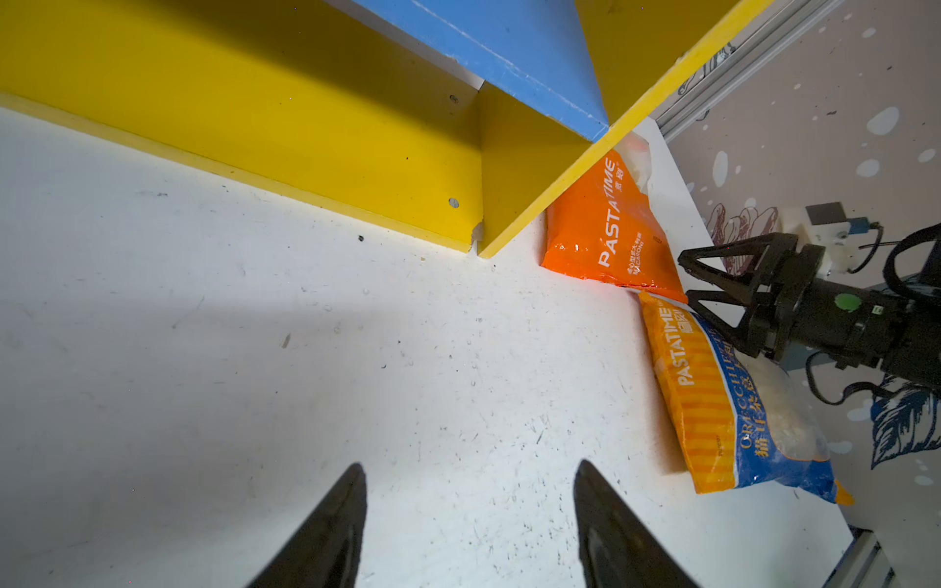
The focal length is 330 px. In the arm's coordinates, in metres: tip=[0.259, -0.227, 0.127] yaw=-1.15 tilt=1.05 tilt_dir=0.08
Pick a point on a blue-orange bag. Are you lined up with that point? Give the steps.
Blue-orange bag: pixel (733, 397)
Where the gripper would land if lowered vertically: (358, 480)
Error right in the picture ≈ 0.335 m
Error up in the picture ≈ 0.061 m
Picture right, in the arm's axes = (cos(yaw), sin(yaw)) = (cos(-1.15), sin(-1.15)) = (0.408, -0.913)
Picture up, in the arm's axes = (-sin(yaw), cos(yaw)) = (0.913, 0.408)
Move = error right × picture right + error up × picture up = 0.335 × (0.408, -0.913) + 0.061 × (0.913, 0.408) = (0.192, -0.281) m
New position = tip + move = (0.259, -0.227) + (0.192, -0.281) = (0.451, -0.508) m
Length of the move = √(0.192² + (-0.281)²) = 0.340 m
Lined up (within 0.02 m)? 0.340 ≥ 0.02, so no
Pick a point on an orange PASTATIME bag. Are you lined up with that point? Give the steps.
Orange PASTATIME bag: pixel (606, 229)
Where the gripper would land if lowered vertically: (358, 480)
Error right in the picture ≈ 0.216 m
Error up in the picture ≈ 0.215 m
Picture right, in the arm's axes = (cos(yaw), sin(yaw)) = (cos(-1.15), sin(-1.15)) = (0.408, -0.913)
Picture up, in the arm's axes = (-sin(yaw), cos(yaw)) = (0.913, 0.408)
Move = error right × picture right + error up × picture up = 0.216 × (0.408, -0.913) + 0.215 × (0.913, 0.408) = (0.284, -0.109) m
New position = tip + move = (0.259, -0.227) + (0.284, -0.109) = (0.543, -0.336) m
Length of the move = √(0.284² + (-0.109)²) = 0.304 m
Lined up (within 0.02 m)? 0.304 ≥ 0.02, so no
